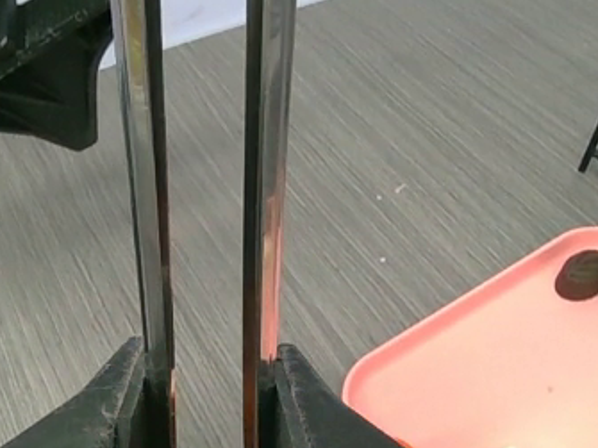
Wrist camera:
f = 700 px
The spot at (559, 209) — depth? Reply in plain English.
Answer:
Approximately 471 millimetres.
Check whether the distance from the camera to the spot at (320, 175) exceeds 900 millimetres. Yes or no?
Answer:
no
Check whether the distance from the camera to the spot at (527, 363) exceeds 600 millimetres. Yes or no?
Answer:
no
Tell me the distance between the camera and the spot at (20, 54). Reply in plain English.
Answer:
Close to 227 millimetres.
